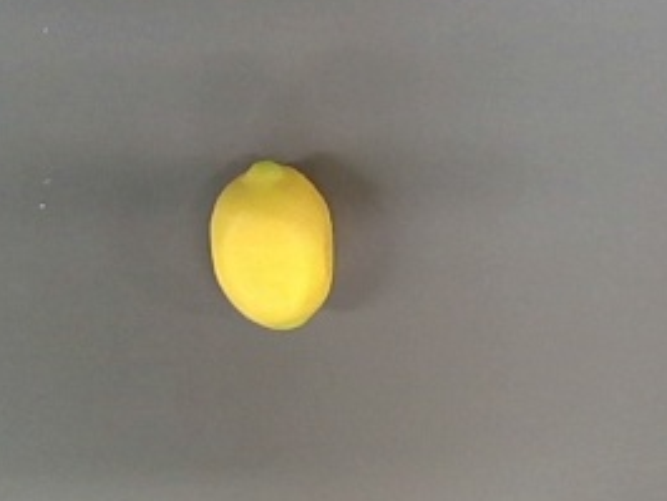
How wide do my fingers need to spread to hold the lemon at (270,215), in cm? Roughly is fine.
Something like 6 cm.
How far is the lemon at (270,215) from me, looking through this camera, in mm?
I'd estimate 483 mm.
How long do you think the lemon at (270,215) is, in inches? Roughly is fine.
3 in or so.
